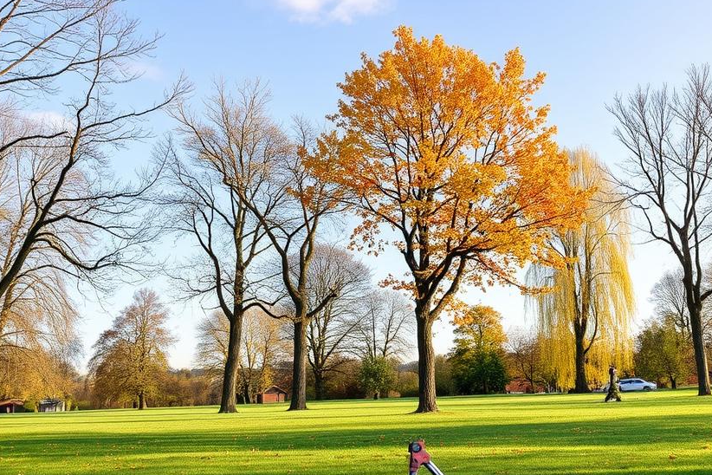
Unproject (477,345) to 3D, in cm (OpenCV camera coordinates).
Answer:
(1348, 1191, 7189)

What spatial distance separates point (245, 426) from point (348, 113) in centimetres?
1153

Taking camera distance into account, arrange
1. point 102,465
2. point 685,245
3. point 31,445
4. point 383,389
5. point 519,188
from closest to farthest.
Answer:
1. point 102,465
2. point 31,445
3. point 519,188
4. point 685,245
5. point 383,389

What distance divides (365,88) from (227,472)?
16.6m

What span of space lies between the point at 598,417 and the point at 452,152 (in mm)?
10457

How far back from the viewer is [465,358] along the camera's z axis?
72.1 m

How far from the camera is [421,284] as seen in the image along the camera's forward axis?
2522 cm

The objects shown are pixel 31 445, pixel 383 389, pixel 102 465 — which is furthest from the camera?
pixel 383 389

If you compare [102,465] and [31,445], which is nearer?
[102,465]

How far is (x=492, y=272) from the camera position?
2395 cm

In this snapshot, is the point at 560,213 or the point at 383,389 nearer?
the point at 560,213

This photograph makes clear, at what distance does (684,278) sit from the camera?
104 ft

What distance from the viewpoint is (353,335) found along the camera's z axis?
73.7m

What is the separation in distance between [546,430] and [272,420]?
12.4m

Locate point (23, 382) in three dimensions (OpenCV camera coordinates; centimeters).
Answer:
(-2226, 976, 4574)

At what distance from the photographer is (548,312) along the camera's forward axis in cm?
4350

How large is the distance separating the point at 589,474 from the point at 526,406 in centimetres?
2183

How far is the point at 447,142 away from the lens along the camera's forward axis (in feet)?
78.9

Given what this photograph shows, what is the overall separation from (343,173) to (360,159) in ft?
2.63

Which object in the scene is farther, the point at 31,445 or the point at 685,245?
the point at 685,245

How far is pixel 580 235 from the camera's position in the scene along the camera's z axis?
42194 mm

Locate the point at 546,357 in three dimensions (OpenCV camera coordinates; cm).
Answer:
(1285, 806, 4342)

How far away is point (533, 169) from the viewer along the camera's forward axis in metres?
21.9
